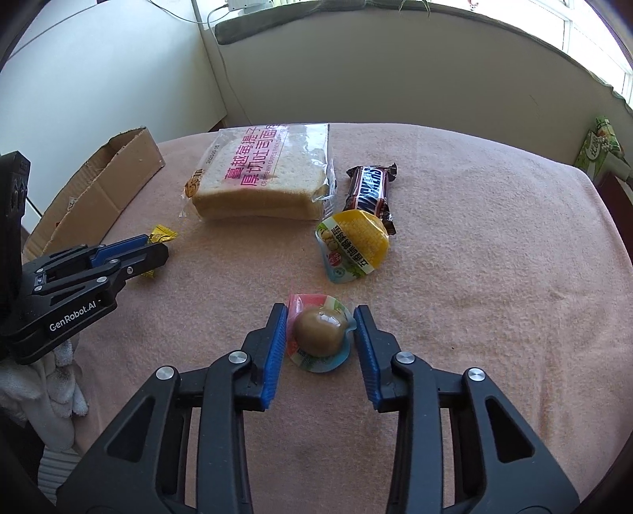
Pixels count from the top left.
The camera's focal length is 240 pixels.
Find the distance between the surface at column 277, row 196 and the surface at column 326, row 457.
The real-world distance between the surface at column 277, row 196 and the surface at column 326, row 457 is approximately 15.8 centimeters.
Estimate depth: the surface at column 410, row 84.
In camera coordinates, the surface at column 410, row 84 has a depth of 47.0 centimeters.
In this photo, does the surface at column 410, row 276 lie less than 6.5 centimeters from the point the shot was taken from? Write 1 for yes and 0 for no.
0
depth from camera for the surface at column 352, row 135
Along the camera's viewing axis, the surface at column 352, row 135 is 23.9 centimeters out.
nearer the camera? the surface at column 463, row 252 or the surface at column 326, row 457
Depth-wise, of the surface at column 463, row 252 and the surface at column 326, row 457, the nearer is the surface at column 326, row 457.
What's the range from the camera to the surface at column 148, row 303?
The distance between the lens and the surface at column 148, row 303 is 15.1 centimeters.
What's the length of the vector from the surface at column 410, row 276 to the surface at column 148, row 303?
The 3D distance between the surface at column 410, row 276 and the surface at column 148, row 303 comes to 18.7 centimeters.
